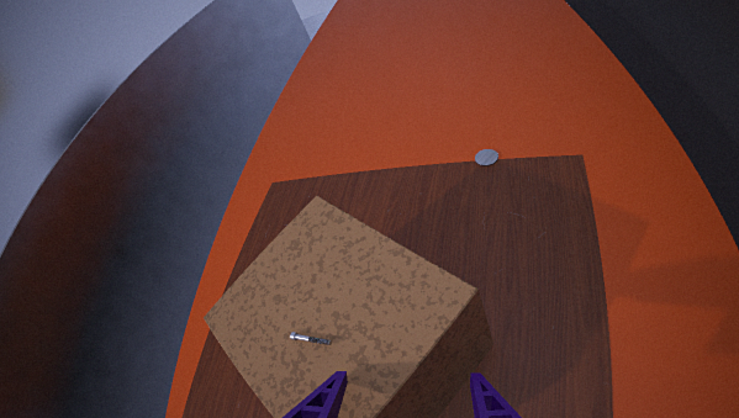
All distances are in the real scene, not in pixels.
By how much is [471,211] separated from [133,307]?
23.70 inches

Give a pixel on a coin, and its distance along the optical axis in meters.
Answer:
(486, 157), 0.354 meters

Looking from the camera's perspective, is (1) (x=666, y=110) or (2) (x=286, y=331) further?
(1) (x=666, y=110)

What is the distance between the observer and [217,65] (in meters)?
0.90

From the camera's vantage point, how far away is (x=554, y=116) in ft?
1.19

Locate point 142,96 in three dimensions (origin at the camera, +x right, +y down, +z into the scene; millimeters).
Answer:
(-474, -233, 656)

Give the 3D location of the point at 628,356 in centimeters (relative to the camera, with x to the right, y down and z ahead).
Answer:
(17.0, 9.8, 19.2)

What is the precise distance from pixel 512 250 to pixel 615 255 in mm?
84

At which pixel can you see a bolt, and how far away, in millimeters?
(311, 339), 190 millimeters

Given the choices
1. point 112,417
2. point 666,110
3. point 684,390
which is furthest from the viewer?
point 666,110

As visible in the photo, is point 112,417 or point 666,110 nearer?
point 112,417

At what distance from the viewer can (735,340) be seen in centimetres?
15.7

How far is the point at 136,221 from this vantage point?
2.021ft

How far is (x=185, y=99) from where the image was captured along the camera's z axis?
78.0cm

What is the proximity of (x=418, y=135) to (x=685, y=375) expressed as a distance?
1.161 feet

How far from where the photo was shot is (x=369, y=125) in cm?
46.8

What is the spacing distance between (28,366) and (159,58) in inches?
25.45

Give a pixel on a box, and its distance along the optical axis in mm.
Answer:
[370,324], 187 mm

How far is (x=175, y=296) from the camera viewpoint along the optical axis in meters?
0.67

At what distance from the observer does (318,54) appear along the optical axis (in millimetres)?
710
